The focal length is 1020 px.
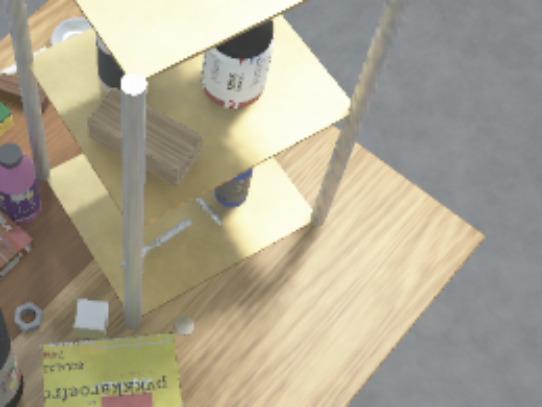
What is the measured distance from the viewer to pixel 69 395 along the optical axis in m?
1.191

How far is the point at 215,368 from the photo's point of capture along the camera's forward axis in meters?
1.287

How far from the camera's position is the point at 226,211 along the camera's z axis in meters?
1.379

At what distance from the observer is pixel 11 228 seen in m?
1.306

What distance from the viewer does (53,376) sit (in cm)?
119.9

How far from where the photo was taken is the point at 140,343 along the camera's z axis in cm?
123.1

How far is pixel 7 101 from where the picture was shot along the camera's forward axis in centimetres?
141.7
